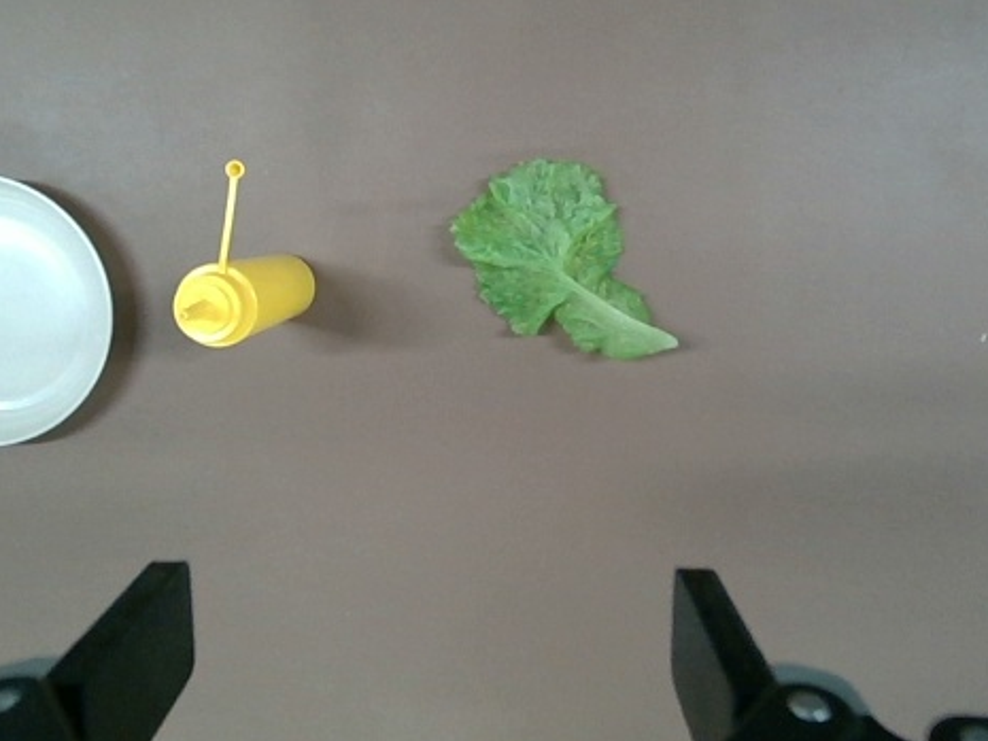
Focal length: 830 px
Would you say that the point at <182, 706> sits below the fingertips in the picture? yes
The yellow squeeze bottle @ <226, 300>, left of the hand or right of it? left
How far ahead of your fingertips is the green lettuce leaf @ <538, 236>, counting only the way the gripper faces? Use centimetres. 42.1 centimetres
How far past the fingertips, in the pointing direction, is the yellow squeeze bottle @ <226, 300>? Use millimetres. 293 millimetres
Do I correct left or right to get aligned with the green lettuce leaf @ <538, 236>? right
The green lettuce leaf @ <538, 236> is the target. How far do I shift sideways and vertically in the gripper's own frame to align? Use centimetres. right: 4.5 centimetres, up: 4.7 centimetres
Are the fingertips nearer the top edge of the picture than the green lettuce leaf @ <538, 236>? no
